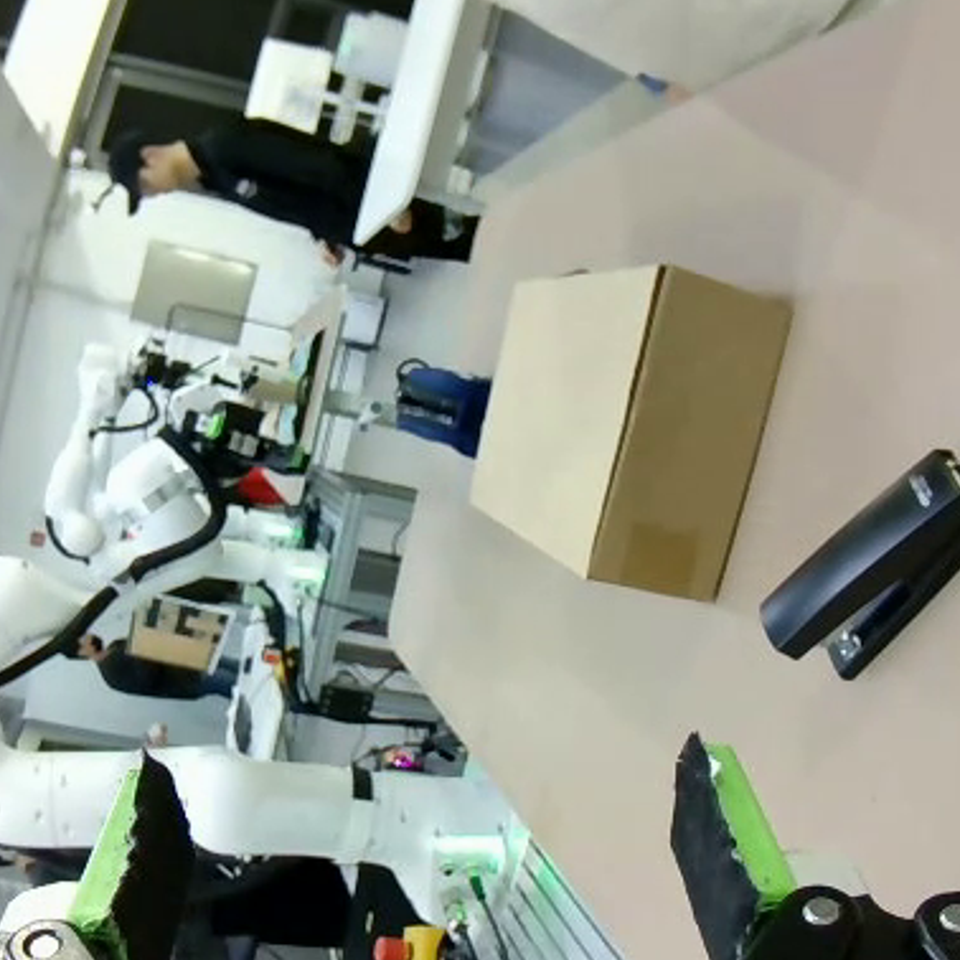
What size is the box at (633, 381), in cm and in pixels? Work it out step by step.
Physical size ~ 18.1 cm
Opposite edges: (589, 578), (660, 268)
Apparent size = sqrt((660 - 589)**2 + (578 - 268)**2) = 318 px
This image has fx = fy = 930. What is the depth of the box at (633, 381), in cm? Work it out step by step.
Distance = focal length * physical size / apparent size = 930 * 18.1 / 318 = 52.9 cm
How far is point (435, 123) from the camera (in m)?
1.794
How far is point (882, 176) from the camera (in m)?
0.434
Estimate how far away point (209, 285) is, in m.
6.313
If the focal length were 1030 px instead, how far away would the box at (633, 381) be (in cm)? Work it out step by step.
Distance = focal length * physical size / apparent size = 1030 * 18.1 / 318 = 58.6 cm
